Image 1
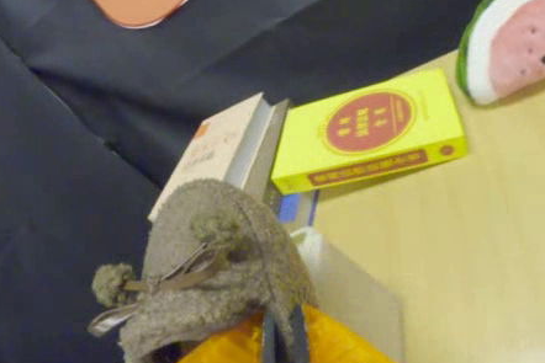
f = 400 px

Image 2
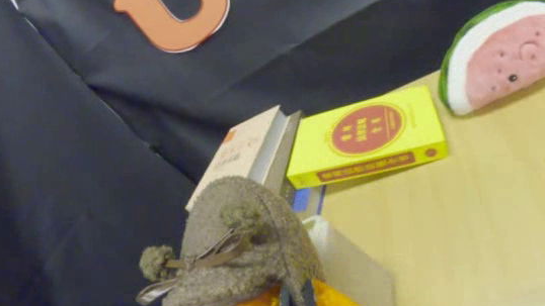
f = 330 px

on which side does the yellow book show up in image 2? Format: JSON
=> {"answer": "right"}
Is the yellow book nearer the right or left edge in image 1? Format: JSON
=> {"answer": "right"}
